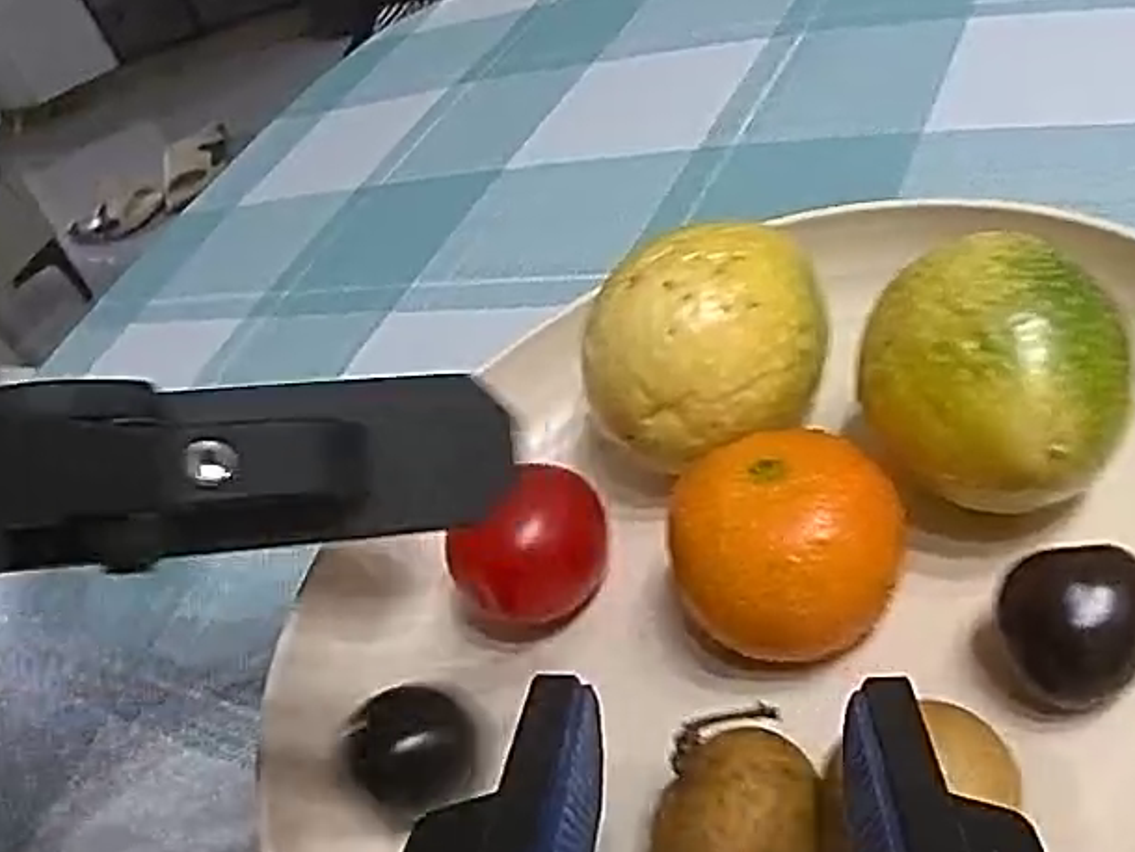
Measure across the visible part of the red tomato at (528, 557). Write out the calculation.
Actual size ≈ 3.2 cm
Edge pixels: (474, 608), (597, 495)
Size in the image = √((597 - 474)² + (608 - 495)²) = 167 px
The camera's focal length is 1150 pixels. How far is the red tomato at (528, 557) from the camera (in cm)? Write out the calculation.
Distance from the camera = focal length × actual size / size in the image = 1150 × 3.2 / 167 = 22.0 cm
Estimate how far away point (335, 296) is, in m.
0.363
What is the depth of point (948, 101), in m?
0.328
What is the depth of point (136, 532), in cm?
12.3
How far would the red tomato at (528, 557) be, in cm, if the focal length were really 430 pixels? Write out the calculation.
Distance from the camera = focal length × actual size / size in the image = 430 × 3.2 / 167 = 8.2 cm
